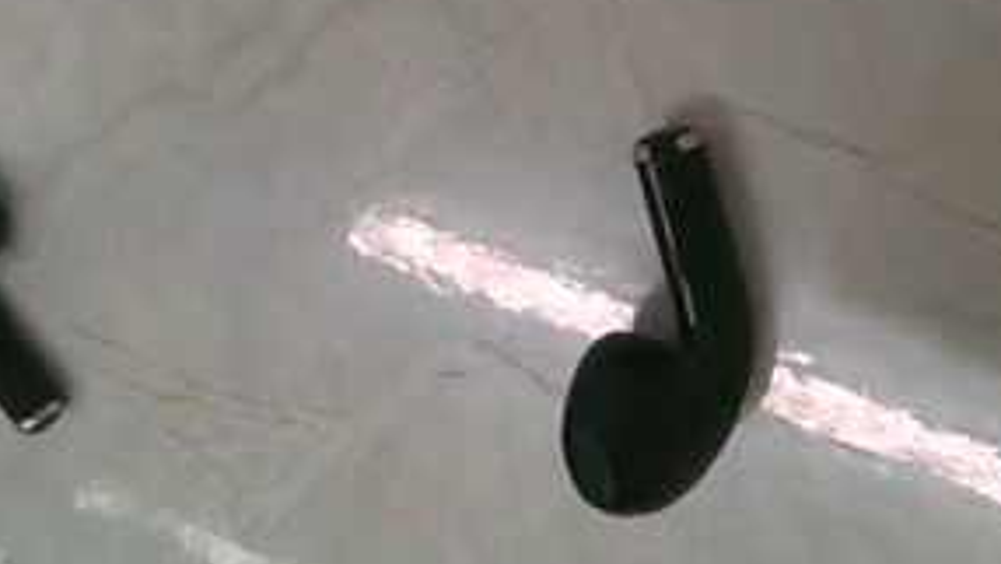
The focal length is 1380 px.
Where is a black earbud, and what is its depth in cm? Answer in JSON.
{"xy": [656, 408], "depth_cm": 11.7}
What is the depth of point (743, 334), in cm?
11.9
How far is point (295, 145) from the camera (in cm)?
13.7
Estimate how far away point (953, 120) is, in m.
0.107
